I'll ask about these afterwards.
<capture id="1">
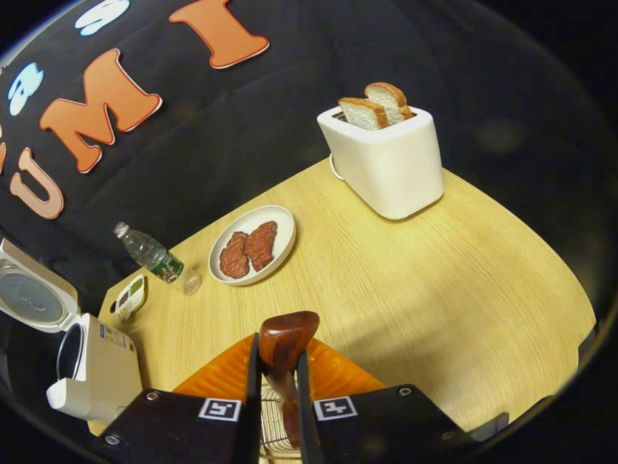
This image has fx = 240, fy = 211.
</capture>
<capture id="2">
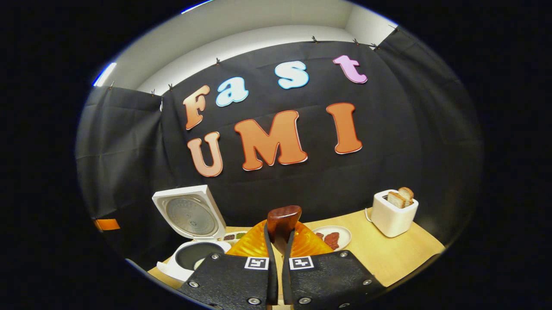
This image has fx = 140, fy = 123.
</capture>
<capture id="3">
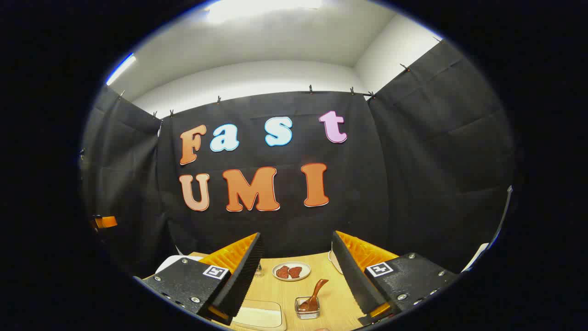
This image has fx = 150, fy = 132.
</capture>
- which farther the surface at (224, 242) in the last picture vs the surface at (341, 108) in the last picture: the surface at (341, 108) in the last picture
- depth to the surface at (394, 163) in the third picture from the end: 27.0cm
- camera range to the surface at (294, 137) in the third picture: 96.5cm
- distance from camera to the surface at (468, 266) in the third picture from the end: 24.5cm
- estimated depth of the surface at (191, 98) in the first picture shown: 44.5cm
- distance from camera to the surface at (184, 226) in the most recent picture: 86.3cm
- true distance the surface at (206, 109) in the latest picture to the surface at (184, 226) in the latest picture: 111.5cm
